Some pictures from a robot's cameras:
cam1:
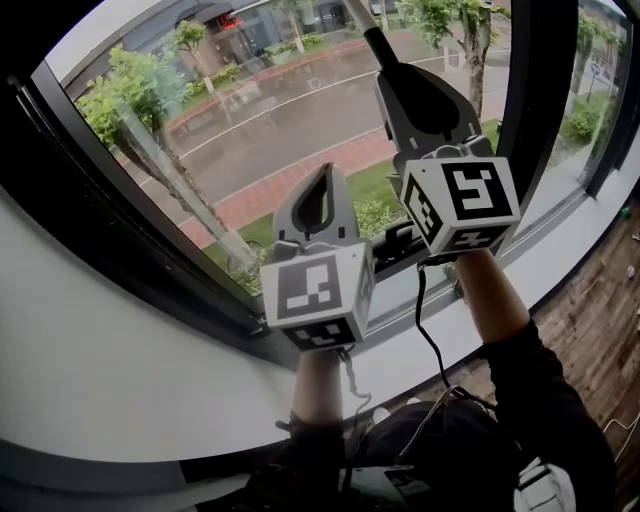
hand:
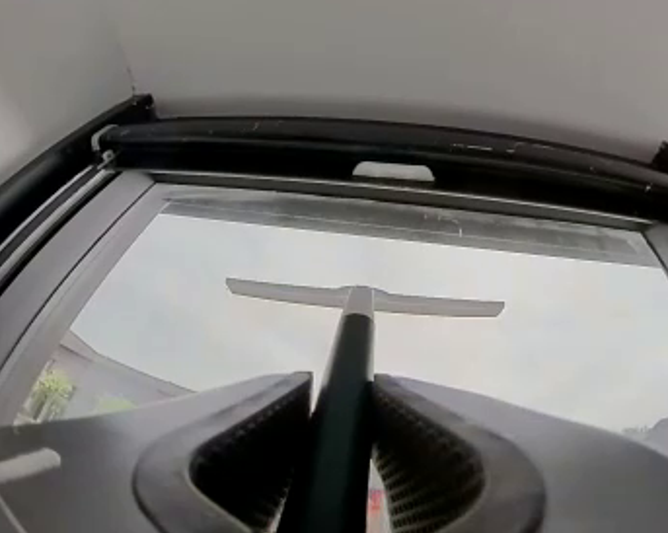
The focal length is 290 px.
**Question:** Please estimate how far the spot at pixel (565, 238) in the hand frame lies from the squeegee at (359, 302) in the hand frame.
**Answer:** 32.6 cm

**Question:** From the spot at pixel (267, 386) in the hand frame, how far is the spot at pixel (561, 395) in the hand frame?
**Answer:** 27.7 cm

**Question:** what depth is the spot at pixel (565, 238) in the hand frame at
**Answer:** 31.7 cm

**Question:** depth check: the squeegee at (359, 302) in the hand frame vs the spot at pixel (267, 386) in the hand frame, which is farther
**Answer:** the squeegee at (359, 302) in the hand frame

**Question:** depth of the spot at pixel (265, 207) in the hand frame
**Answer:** 38.7 cm

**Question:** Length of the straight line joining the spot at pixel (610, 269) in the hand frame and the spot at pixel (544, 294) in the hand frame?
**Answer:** 11.5 cm

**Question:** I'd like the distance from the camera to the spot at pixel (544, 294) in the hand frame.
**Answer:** 28.3 cm

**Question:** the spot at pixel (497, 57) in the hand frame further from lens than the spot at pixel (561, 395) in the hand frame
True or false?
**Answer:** true

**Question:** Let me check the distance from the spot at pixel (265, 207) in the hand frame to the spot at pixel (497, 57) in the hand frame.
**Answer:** 36.0 cm

